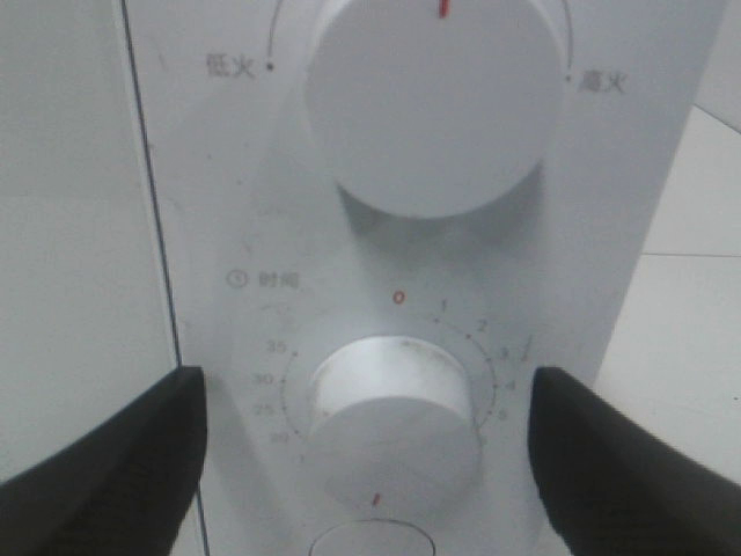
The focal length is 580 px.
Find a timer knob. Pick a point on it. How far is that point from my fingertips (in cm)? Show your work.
Where the fingertips would meet: pixel (371, 405), depth ≈ 12.0 cm
Timer knob: pixel (394, 405), depth ≈ 11.4 cm
Ahead = object depth - fingertip depth = 11.4 - 12.0 = -0.6 cm
Right of the fingertips ≈ 0.4 cm
Down from the fingertips ≈ -0.1 cm
Total distance = √(ahead² + right² + down²) = √((-0.6)² + 0.4² + (-0.1)²) = 0.7 cm
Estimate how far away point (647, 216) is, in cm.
11.5
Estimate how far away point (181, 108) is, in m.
0.10
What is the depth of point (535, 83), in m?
0.09
